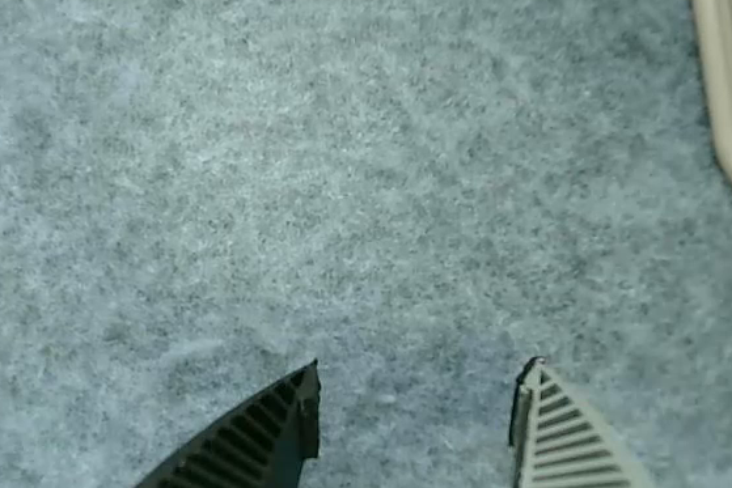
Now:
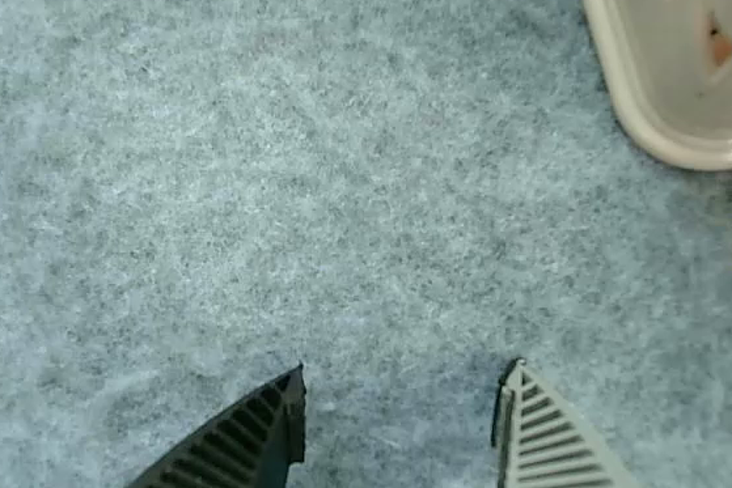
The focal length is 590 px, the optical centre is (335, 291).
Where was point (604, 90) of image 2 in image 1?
[706, 125]
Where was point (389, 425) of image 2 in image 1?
[446, 425]
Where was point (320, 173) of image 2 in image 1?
[408, 168]
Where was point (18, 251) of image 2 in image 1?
[97, 205]
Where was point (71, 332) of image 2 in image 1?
[141, 292]
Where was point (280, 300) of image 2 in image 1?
[353, 288]
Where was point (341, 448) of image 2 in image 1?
[395, 440]
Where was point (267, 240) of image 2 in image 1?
[347, 227]
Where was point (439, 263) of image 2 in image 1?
[516, 273]
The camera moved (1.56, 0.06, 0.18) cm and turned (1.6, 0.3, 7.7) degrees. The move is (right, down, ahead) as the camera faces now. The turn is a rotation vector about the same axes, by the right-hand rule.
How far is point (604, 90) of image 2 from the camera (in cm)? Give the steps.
Match in image 1: (706, 125)
Lens distortion: small
With the camera's turn undone = (706, 125) rotated by (-1.6, -0.3, -7.7) degrees = (674, 96)
Disparity in x = 674 - 604 = 70 px
Pixels from centre = 674 - 335 = 339 px
Depth = (focal length × move right - pixels from centre × move ahead) / disparity = (590 × 1.56 - 339 × 0.18) / 70 = (920.4 - 61.02) / 70 = 859.38 / 70 = 12.3 cm
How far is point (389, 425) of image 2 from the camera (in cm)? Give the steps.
Match in image 1: (446, 425)
Lens distortion: small
With the camera's turn undone = (446, 425) rotated by (-1.6, -0.3, -7.7) degrees = (462, 426)
Disparity in x = 462 - 389 = 73 px
Pixels from centre = 462 - 335 = 127 px
Depth = (focal length × move right - pixels from centre × move ahead) / disparity = (590 × 1.56 - 127 × 0.18) / 73 = (920.4 - 22.86) / 73 = 897.54 / 73 = 12.3 cm
